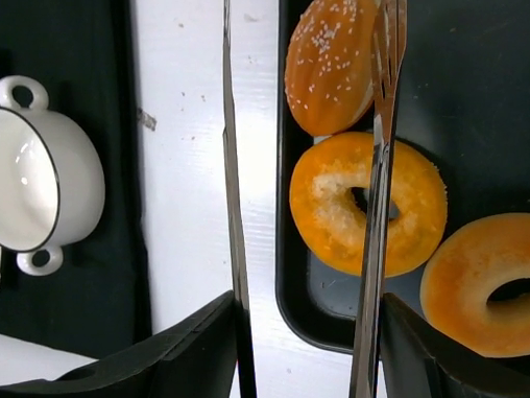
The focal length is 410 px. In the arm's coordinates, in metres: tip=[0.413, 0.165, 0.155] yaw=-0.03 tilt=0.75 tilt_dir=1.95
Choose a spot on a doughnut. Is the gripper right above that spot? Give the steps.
Doughnut: at (420, 214)
Where the gripper would land: (387, 239)
Gap right in the picture: about 0.025 m
Gap up in the picture: about 0.022 m
Picture right, in the arm's axes = (cos(yaw), sin(yaw)) = (cos(-0.03), sin(-0.03)) = (1.000, -0.030)
Picture up, in the arm's axes = (-sin(yaw), cos(yaw)) = (0.030, 1.000)
Move = gap right * picture right + gap up * picture up = 0.025 * (1.000, -0.030) + 0.022 * (0.030, 1.000) = (0.026, 0.021) m
New position = tip + move = (0.413, 0.165) + (0.026, 0.021) = (0.439, 0.186) m
Length of the move = sqrt(0.026^2 + 0.021^2) = 0.033 m
Lined up (within 0.02 m)? 0.033 >= 0.02, so no
